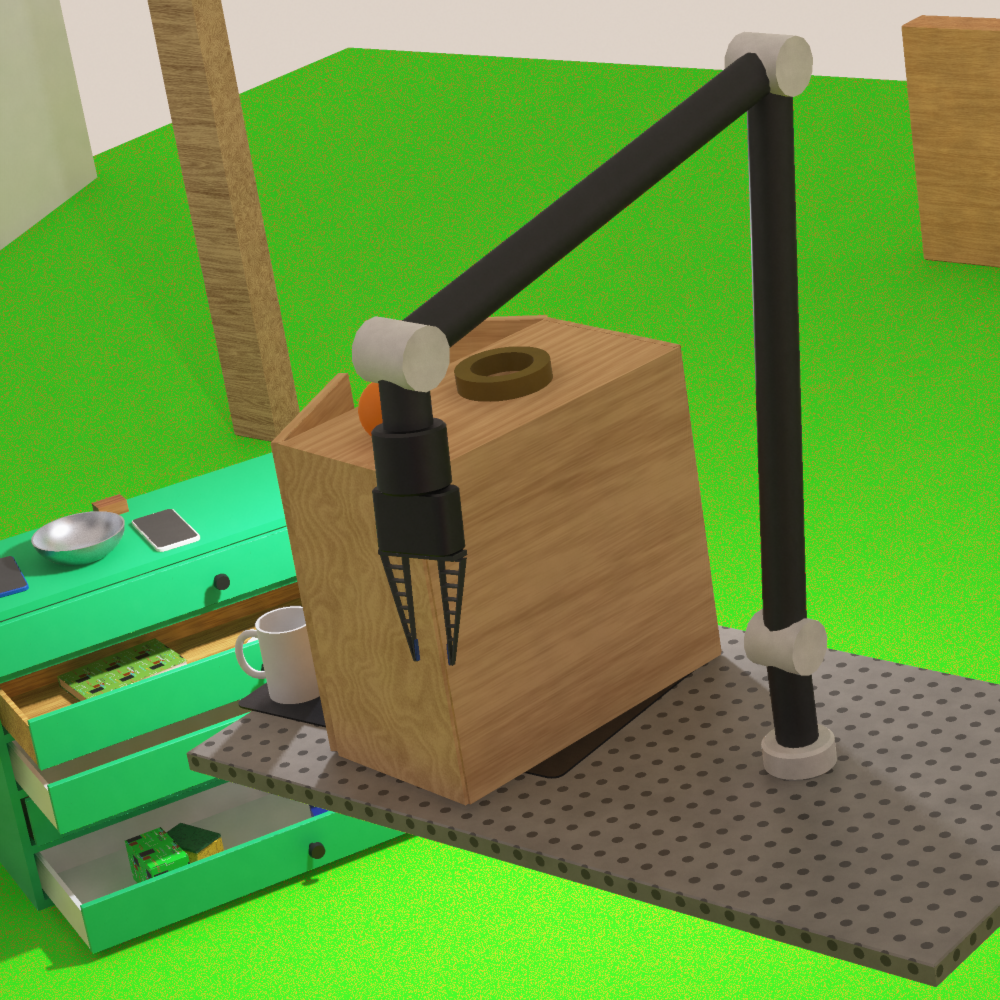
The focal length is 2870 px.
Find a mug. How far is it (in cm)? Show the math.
Pixel: (283, 656)
Endpoints: (265, 614), (283, 703)
Apparent size = sqrt((283 - 265)^2 + (703 - 614)^2) = 91 px
Real size: about 11.6 cm
Distance = focal length * real size / apparent size = 2870 * 11.6 / 91 = 365.8 cm
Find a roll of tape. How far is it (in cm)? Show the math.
Pixel: (504, 385)
Endpoints: (456, 381), (551, 366)
Apparent size = sqrt((551 - 456)^2 + (381 - 366)^2) = 96 px
Real size: about 11.2 cm
Distance = focal length * real size / apparent size = 2870 * 11.2 / 96 = 334.8 cm
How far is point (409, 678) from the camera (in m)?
3.290
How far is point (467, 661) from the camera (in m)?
3.257
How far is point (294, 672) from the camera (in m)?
3.595
